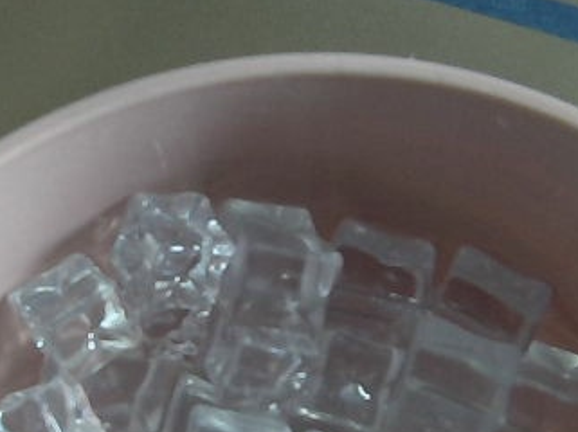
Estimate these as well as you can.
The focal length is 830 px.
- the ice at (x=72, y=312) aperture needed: 2.0 centimeters
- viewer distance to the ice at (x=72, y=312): 17.6 centimeters
